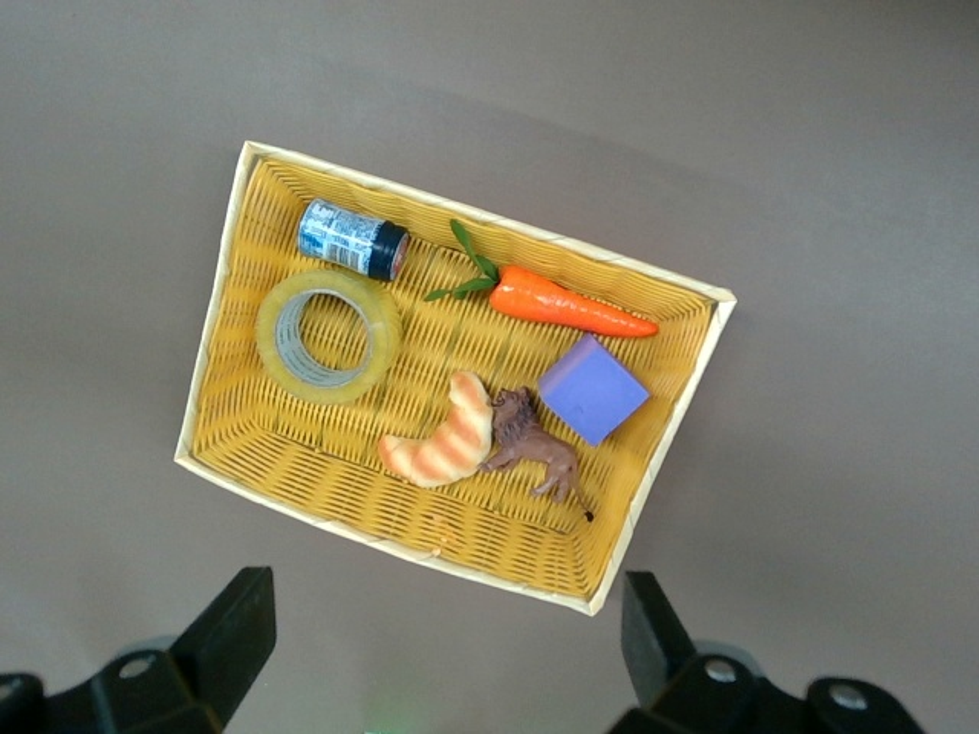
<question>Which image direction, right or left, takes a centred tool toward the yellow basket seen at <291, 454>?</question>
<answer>left</answer>
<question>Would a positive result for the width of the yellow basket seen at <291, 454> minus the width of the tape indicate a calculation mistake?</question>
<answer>no</answer>
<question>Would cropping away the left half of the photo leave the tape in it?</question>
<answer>no</answer>
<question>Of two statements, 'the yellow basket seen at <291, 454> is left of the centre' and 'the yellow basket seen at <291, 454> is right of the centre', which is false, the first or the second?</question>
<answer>the second</answer>
